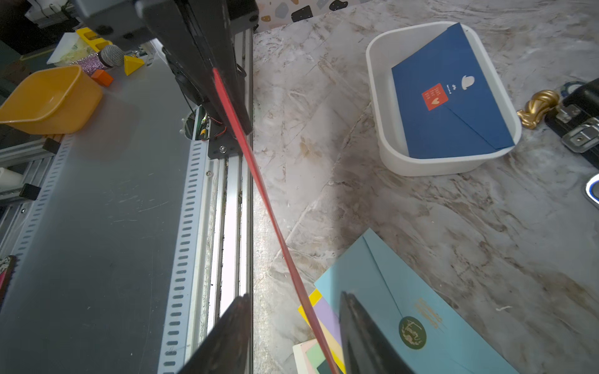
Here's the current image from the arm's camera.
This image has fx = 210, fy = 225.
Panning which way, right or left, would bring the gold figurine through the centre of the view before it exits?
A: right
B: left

A

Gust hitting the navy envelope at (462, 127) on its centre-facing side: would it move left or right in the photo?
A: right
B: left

A

